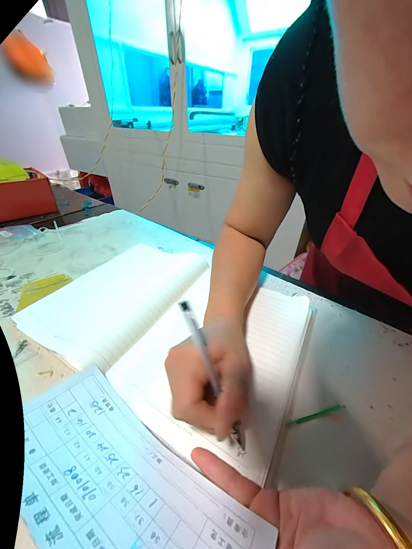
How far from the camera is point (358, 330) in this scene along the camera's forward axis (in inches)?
12.33

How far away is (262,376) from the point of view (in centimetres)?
24.8

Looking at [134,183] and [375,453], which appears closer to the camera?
[375,453]

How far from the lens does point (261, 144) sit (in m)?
0.241

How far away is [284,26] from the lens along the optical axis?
1.872 m

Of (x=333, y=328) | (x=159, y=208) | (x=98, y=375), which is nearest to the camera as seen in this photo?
(x=98, y=375)

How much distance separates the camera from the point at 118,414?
0.208m

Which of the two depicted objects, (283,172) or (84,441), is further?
(283,172)

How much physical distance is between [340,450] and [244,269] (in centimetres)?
21.6

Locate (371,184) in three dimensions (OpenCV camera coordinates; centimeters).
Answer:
(14.6, -7.9, 19.2)

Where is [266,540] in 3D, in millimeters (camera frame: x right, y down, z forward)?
(39, 172, 140)

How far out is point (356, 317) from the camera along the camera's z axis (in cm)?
33.3

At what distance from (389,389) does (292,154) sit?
0.282 m

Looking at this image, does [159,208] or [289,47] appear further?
[159,208]

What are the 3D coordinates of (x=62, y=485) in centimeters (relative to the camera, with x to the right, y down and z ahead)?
(-9.7, 14.3, 14.8)

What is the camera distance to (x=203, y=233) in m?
1.424

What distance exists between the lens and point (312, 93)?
188 mm

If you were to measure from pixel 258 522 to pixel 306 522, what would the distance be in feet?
0.103

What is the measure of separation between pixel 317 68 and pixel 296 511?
33.4 cm

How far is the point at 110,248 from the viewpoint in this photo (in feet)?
1.583

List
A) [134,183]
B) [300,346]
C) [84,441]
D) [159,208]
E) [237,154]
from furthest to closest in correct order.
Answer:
1. [134,183]
2. [159,208]
3. [237,154]
4. [300,346]
5. [84,441]

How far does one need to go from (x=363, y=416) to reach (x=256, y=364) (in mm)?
114

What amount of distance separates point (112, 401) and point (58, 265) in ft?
1.056
